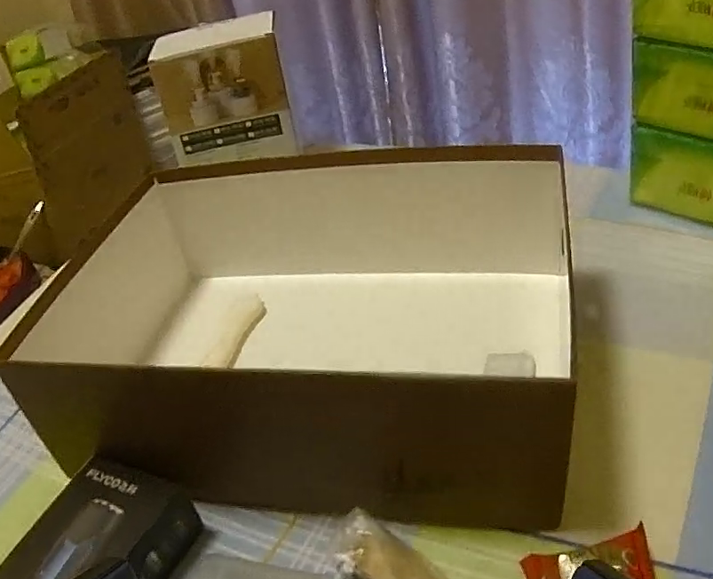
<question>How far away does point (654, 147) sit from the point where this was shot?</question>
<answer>565mm.</answer>
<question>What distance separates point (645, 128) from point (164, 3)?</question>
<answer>1614mm.</answer>
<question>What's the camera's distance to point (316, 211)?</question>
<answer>544mm.</answer>
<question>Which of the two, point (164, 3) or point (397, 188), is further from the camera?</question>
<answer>Point (164, 3).</answer>
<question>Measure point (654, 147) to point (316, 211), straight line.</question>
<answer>315mm.</answer>
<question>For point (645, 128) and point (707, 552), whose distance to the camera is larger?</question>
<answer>Point (645, 128).</answer>
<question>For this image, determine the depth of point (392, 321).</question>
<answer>518mm.</answer>
